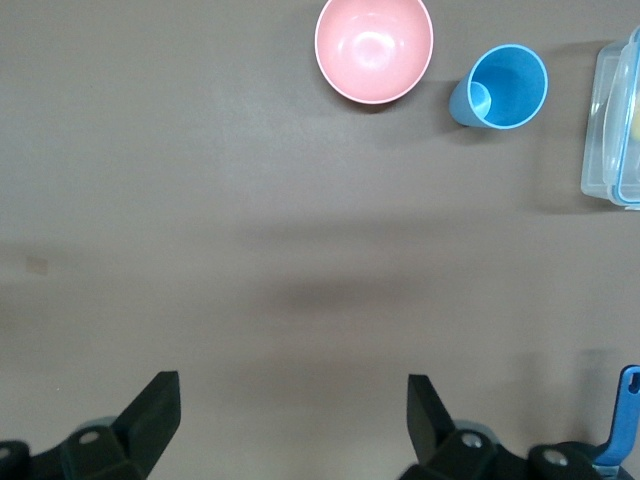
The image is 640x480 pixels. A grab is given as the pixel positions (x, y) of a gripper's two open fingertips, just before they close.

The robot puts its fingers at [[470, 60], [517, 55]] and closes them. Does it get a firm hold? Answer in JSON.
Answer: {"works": false, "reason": "too_narrow"}

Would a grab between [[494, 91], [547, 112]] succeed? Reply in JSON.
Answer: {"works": true}

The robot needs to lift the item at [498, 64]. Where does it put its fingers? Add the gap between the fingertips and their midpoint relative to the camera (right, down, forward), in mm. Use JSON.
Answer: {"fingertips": [[461, 63], [496, 137]], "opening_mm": 90, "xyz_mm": [175, -156, 429]}

